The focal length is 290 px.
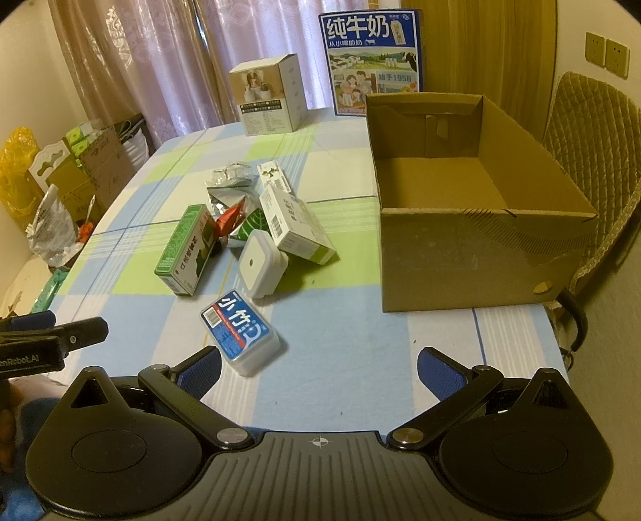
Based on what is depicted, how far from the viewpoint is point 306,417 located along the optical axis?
0.25 meters

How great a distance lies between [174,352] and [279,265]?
0.538ft

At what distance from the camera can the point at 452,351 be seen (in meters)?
0.27

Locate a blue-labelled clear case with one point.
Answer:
[240,327]

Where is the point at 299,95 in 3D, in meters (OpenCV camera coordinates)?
(-0.049, -0.462, 0.658)

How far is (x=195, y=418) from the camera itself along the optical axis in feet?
0.20

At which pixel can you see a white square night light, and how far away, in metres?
(259, 263), 0.326 metres

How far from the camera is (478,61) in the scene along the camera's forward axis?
0.58 metres

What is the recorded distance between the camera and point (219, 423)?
0.06 metres

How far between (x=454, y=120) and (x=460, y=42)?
0.41 m

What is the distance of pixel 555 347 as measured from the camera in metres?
0.24

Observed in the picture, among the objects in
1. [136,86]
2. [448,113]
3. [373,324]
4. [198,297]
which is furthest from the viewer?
[136,86]

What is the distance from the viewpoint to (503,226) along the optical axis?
20.6 cm

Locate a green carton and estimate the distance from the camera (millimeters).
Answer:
[186,249], 354 millimeters

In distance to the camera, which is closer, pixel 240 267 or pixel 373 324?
pixel 373 324

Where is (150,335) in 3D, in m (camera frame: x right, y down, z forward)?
(-0.220, 0.074, 0.342)

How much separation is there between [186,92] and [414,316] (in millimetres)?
1711

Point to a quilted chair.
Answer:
(589, 160)

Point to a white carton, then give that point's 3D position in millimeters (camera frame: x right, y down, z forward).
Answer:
(297, 227), at (-26, -59, 341)

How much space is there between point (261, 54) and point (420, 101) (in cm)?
131.3

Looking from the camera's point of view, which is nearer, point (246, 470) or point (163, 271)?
point (246, 470)

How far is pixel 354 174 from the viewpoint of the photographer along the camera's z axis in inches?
19.63
